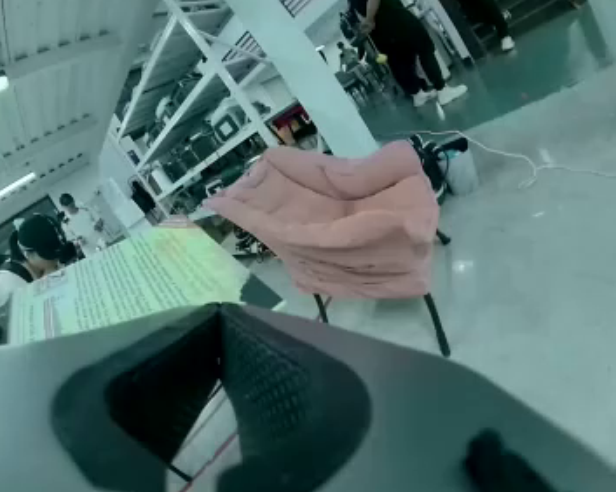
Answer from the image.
pixel (2, 154) depth value: 1.9 m
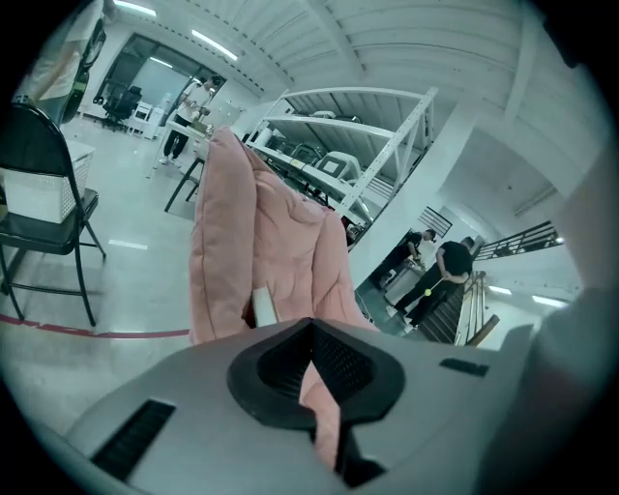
pixel (335, 157) depth value: 1.0 m
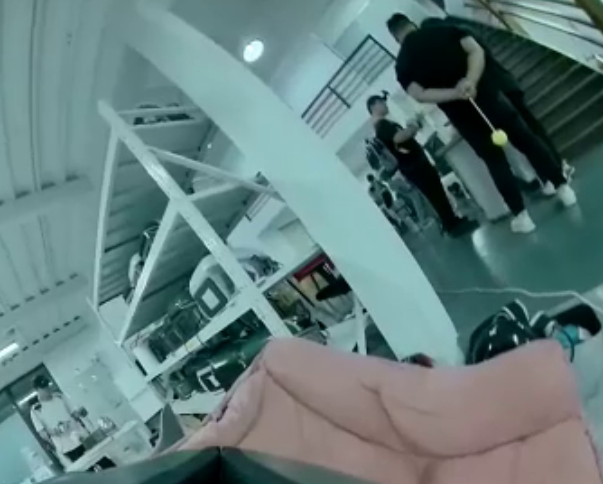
pixel (354, 206) depth value: 1.2 m
